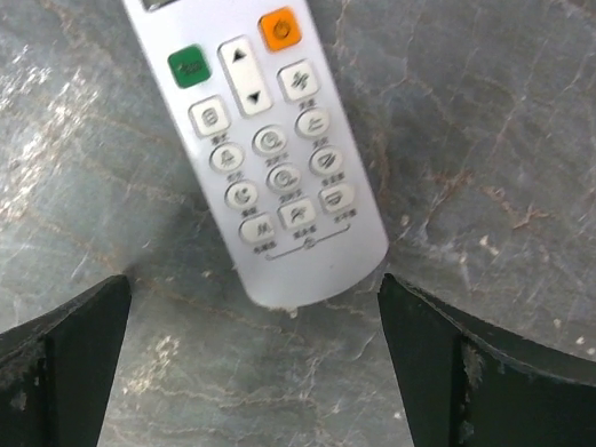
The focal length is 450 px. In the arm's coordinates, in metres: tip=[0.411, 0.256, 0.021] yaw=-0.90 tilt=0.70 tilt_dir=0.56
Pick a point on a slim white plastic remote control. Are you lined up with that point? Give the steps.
Slim white plastic remote control: at (223, 25)
Going straight down, the gripper lands at: (252, 284)
Gap right in the image ~ -0.008 m
Gap up in the image ~ 0.077 m
Image right, in the arm's axes = (cos(yaw), sin(yaw)) = (cos(-0.90), sin(-0.90)) = (0.622, -0.783)
Image up, in the arm's axes = (-sin(yaw), cos(yaw)) = (0.783, 0.622)
Move = gap right * image right + gap up * image up = -0.008 * (0.622, -0.783) + 0.077 * (0.783, 0.622) = (0.055, 0.054) m
Goal = tip + move = (0.411, 0.256) + (0.055, 0.054) = (0.466, 0.310) m
Distance to move = sqrt(0.055**2 + 0.054**2) = 0.077 m
Lined up (within 0.02 m)? 0.077 >= 0.02, so no
